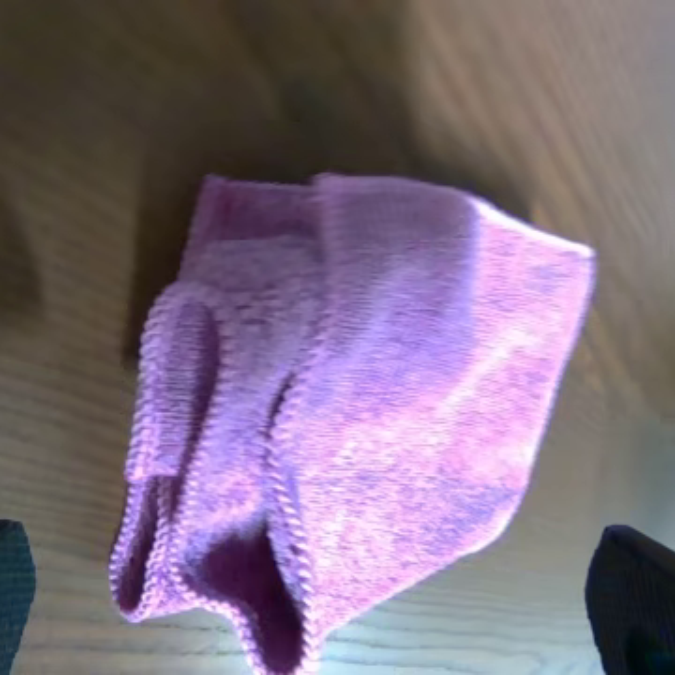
move to the purple cloth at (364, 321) in tool frame (mm) = 14 right, 18 up and 49 forward
